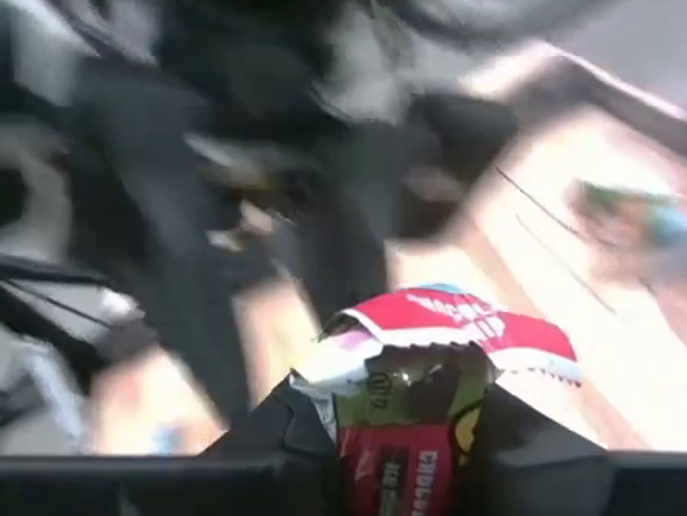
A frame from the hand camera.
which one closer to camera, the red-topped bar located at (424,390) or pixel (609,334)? red-topped bar located at (424,390)
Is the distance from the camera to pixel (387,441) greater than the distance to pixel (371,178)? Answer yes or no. No
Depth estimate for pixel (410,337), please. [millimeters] 67
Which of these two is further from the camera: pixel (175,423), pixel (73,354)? pixel (73,354)
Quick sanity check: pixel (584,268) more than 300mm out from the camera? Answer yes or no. Yes
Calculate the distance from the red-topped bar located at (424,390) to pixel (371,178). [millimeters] 86
